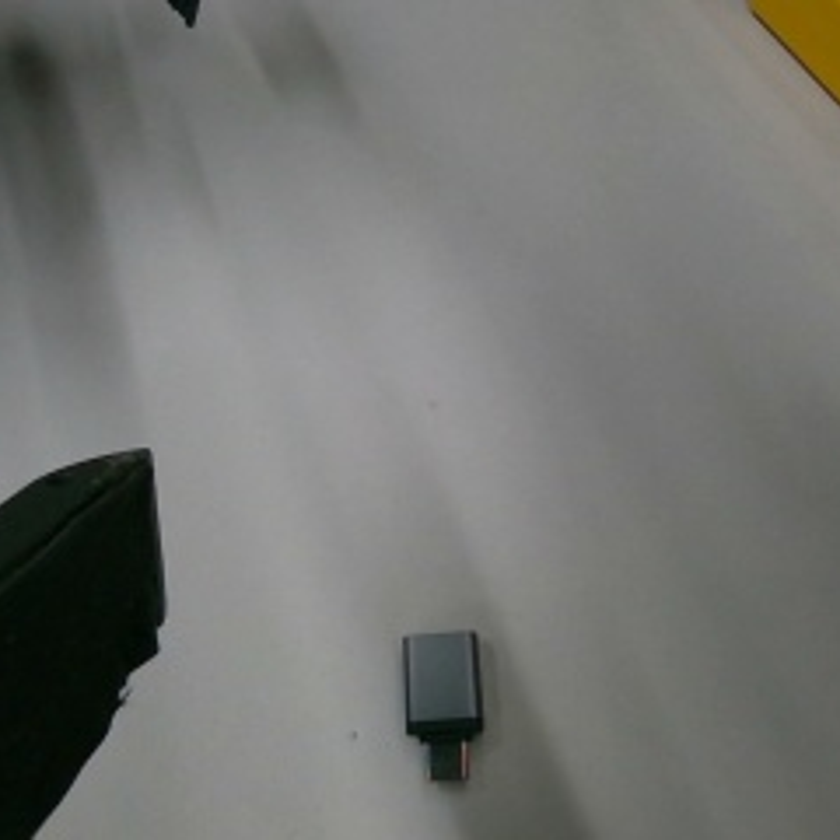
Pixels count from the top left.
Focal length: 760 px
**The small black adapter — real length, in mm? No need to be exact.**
26

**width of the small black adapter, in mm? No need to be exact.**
14

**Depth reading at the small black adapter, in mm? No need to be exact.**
145

